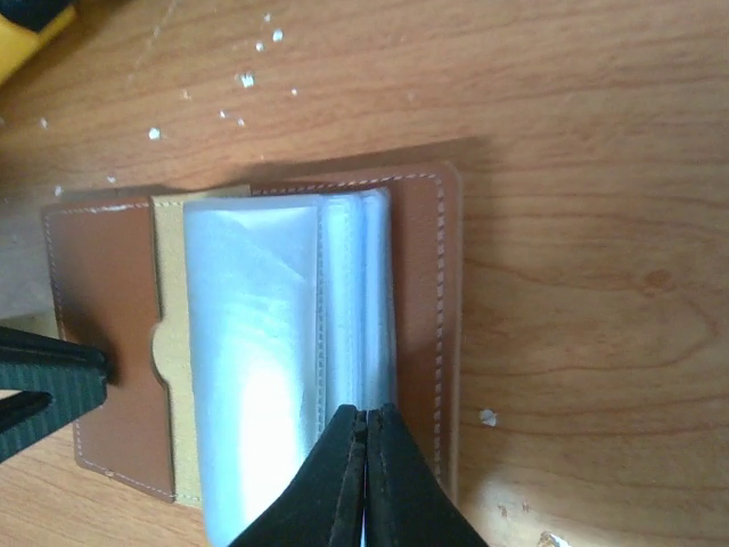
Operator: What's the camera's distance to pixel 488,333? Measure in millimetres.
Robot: 105 millimetres
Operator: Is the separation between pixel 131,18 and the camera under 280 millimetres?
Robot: yes
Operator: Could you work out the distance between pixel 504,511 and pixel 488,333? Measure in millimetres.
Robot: 43 millimetres
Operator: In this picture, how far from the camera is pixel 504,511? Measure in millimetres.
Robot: 106 millimetres
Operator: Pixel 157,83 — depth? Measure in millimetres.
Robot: 145 millimetres
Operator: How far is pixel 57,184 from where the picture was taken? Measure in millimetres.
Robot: 173 millimetres
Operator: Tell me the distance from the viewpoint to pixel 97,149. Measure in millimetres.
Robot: 161 millimetres
